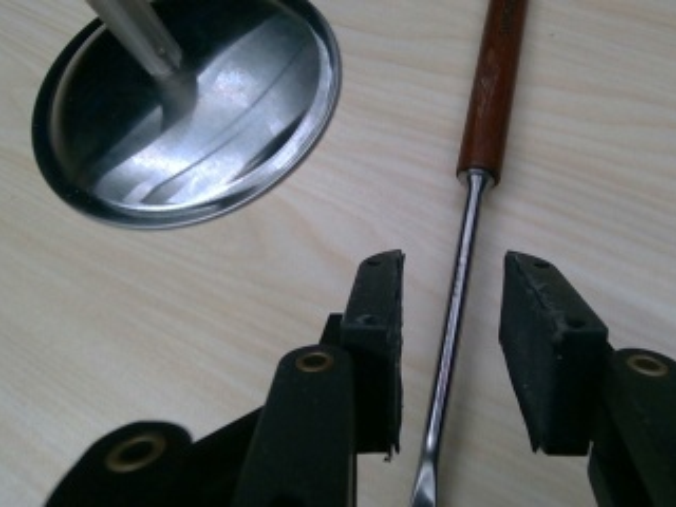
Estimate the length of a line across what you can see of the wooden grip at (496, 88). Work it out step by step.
True span: about 1.5 cm
Edge pixels: (474, 85), (511, 91)
Apparent span = sqrt((511 - 474)^2 + (91 - 85)^2) = 37 px
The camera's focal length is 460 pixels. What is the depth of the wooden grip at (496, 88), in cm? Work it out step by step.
Distance from the camera = focal length * true span / apparent span = 460 * 1.5 / 37 = 18.6 cm
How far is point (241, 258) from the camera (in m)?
0.18
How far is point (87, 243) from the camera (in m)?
0.19
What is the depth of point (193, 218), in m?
0.19
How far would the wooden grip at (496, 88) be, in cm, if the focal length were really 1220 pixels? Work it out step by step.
Distance from the camera = focal length * true span / apparent span = 1220 * 1.5 / 37 = 49.5 cm
